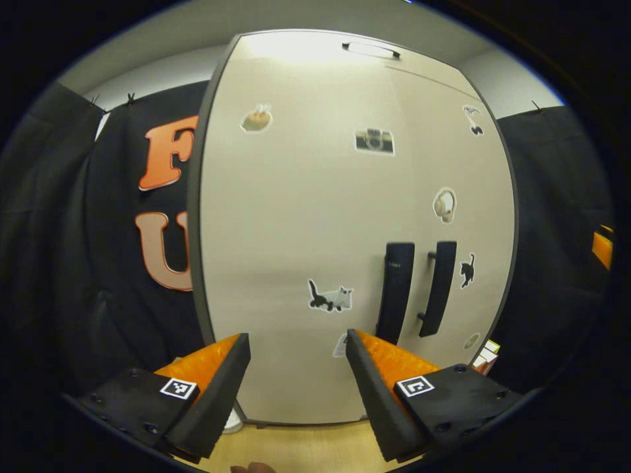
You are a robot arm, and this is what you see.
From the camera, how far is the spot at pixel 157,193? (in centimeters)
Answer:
About 55.5 cm
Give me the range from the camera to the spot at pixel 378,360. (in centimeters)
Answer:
About 10.0 cm
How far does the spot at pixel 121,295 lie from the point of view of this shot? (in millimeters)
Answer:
About 512 mm
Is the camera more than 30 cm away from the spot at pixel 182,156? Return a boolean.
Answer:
True
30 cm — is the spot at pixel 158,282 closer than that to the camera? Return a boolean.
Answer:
False
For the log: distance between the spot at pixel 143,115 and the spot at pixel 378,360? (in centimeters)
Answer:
About 105.2 cm
